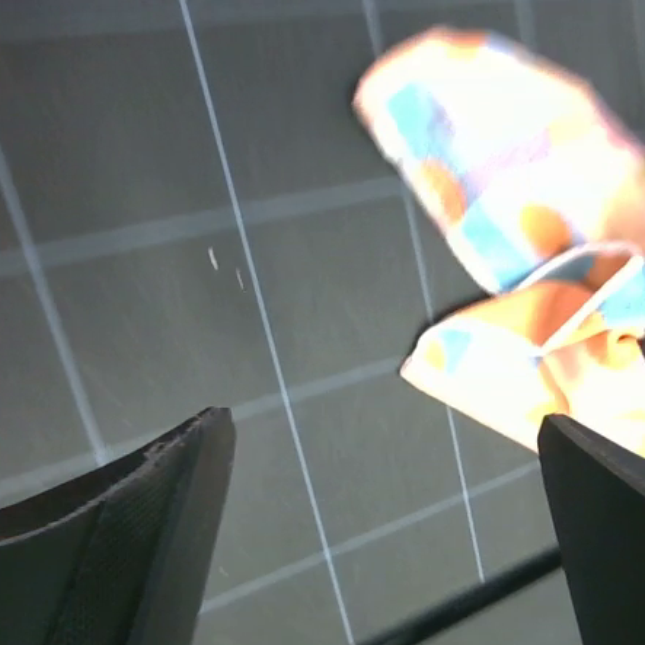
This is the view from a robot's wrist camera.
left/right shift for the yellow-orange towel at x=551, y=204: right by 107 mm
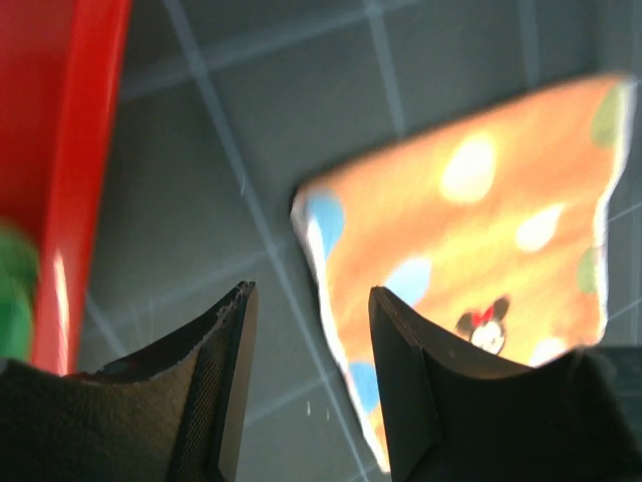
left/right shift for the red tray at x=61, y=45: left by 112 mm
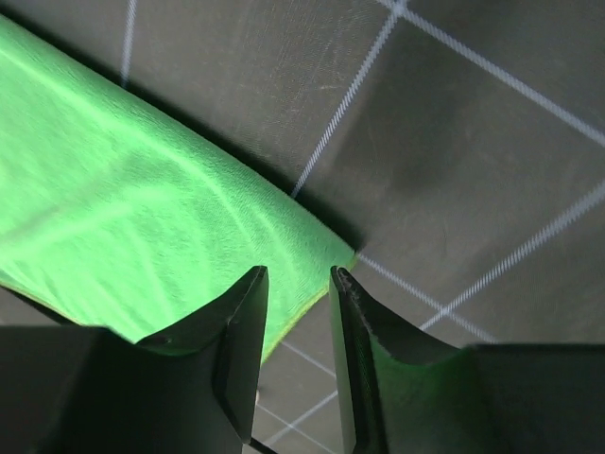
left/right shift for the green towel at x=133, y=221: left by 113 mm
